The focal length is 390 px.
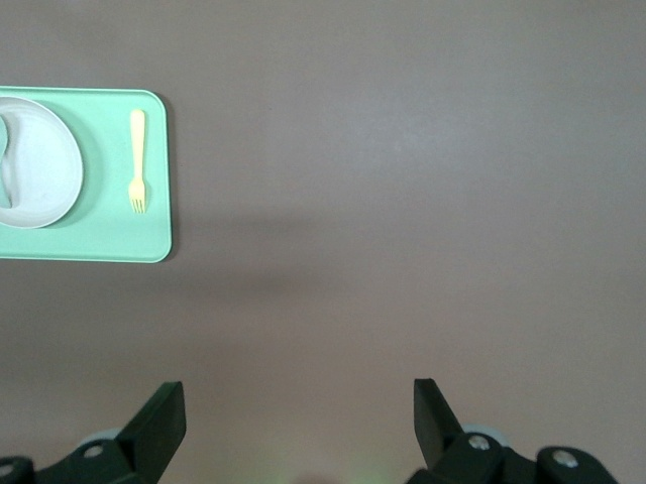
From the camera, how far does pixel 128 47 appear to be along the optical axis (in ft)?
1.88

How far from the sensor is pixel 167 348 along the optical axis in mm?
660

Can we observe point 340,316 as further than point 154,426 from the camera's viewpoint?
Yes

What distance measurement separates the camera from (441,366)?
2.141 ft

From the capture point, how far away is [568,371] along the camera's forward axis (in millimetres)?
649

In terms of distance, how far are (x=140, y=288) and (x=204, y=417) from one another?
253 millimetres

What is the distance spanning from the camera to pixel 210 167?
23.75 inches

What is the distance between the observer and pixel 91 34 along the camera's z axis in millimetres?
571

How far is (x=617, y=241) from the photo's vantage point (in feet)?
1.99

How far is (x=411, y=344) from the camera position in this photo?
647 millimetres

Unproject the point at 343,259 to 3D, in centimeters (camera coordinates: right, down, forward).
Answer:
(2.9, 2.6, 62.4)

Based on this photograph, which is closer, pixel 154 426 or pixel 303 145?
pixel 154 426

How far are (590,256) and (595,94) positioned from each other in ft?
0.81

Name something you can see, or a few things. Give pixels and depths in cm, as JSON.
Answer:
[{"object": "plate", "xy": [40, 166], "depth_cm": 60.3}, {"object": "fork", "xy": [137, 162], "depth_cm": 60.0}]

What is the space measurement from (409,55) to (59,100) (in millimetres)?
529

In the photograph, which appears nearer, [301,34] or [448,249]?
[301,34]

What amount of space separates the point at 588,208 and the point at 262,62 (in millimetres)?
544

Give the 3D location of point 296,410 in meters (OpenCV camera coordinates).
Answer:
(-0.051, 0.290, 0.675)
